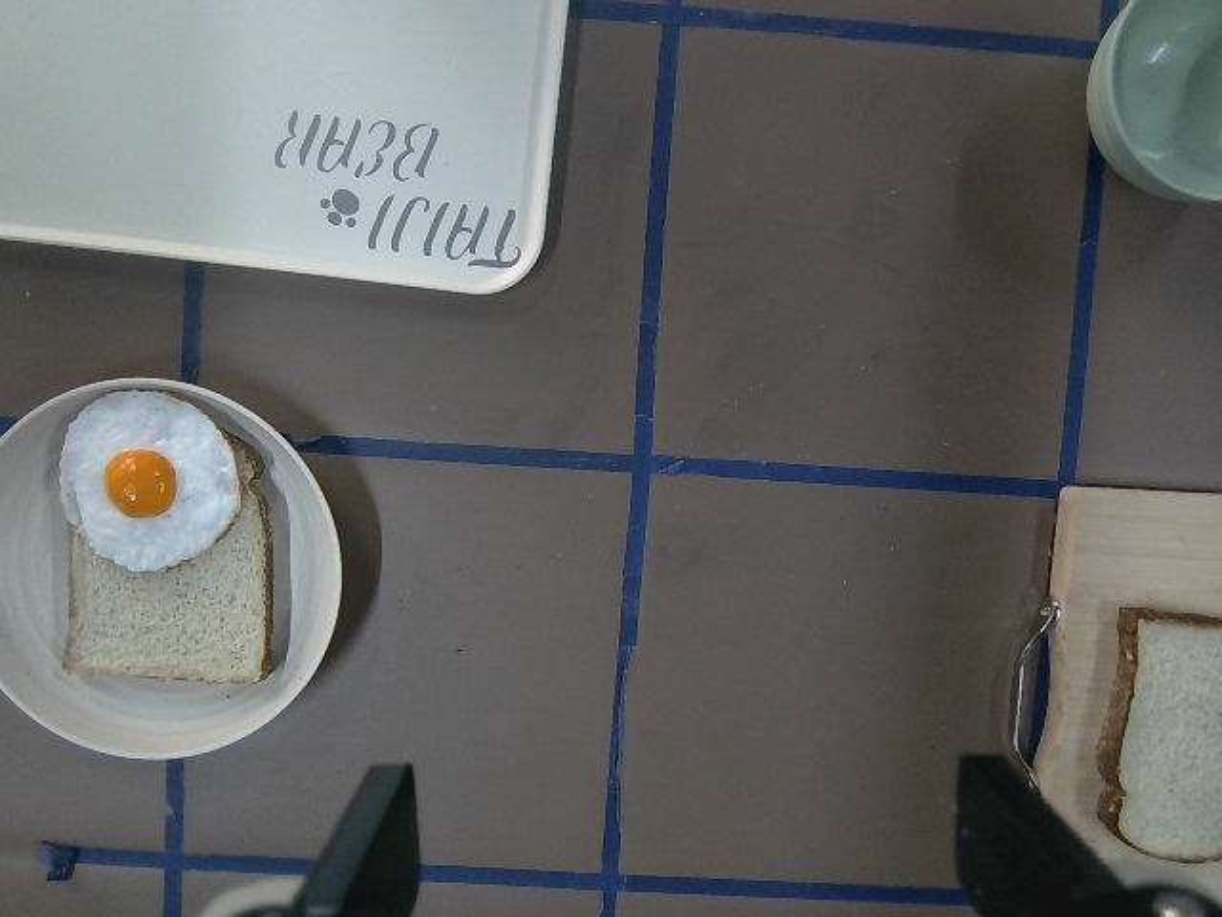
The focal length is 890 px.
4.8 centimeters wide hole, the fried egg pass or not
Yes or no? no
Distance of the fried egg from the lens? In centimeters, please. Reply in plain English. It's about 44.8 centimeters away.
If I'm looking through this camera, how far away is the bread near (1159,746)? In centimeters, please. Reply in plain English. The bread near (1159,746) sits about 48.4 centimeters away.
